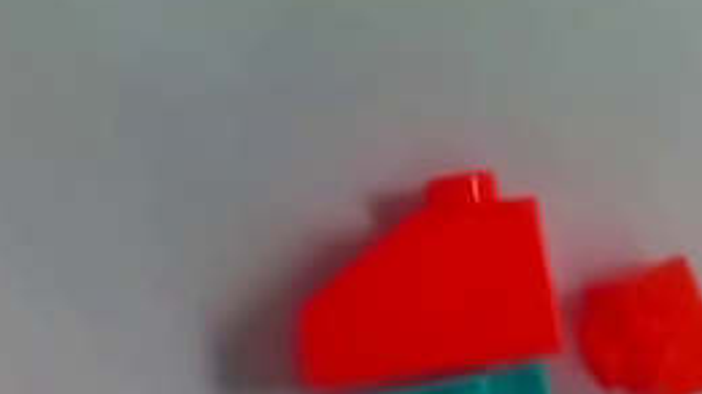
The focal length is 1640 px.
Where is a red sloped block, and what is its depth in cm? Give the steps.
Location: (449, 295)
Opposite edges: (306, 303), (547, 257)
Size in the image = sqrt((547 - 306)^2 + (303 - 257)^2) = 245 px
True size: about 3.0 cm
Depth = focal length * true size / size in the image = 1640 * 3.0 / 245 = 20.1 cm
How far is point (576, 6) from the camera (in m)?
0.224
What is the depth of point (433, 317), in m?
0.200
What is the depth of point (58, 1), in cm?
21.6
